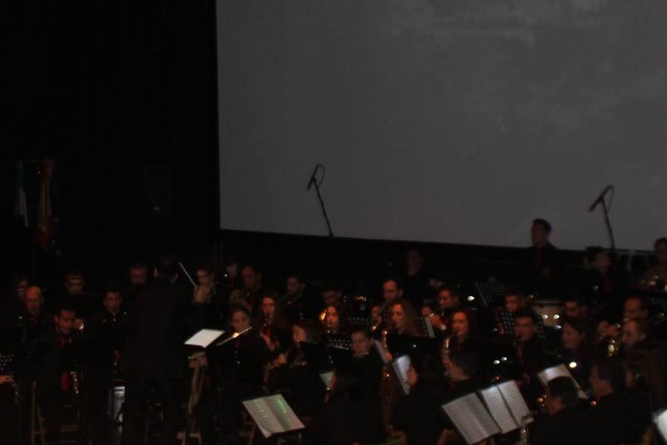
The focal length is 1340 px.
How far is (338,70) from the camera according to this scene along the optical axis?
1544cm

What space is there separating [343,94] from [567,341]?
243 inches

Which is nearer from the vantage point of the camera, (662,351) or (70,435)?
(662,351)

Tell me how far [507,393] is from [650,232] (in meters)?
5.72

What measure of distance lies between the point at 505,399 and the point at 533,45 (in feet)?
21.9

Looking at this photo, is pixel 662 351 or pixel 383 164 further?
pixel 383 164

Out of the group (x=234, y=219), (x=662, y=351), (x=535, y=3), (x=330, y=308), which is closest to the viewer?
(x=662, y=351)

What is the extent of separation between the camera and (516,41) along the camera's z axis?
1423cm

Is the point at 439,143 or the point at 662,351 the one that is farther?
the point at 439,143

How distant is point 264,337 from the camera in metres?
11.0

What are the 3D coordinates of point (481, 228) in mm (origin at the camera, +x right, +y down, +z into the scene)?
(1583, 66, 14528)

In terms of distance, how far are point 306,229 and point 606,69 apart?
418 centimetres

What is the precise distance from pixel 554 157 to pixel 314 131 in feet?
10.1

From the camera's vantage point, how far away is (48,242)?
15729mm

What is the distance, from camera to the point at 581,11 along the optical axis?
1380 cm

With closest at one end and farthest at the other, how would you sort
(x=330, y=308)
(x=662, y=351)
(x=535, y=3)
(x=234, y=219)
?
(x=662, y=351), (x=330, y=308), (x=535, y=3), (x=234, y=219)

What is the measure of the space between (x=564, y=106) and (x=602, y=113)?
0.42 metres

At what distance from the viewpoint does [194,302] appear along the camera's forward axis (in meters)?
12.5

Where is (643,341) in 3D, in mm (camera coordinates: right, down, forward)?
(2139, 819, 9492)

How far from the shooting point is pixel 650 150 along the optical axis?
44.3ft

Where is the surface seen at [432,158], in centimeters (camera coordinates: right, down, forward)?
(110, -70, 1486)

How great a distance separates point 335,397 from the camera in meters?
8.61

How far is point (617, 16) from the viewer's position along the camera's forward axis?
44.6 ft
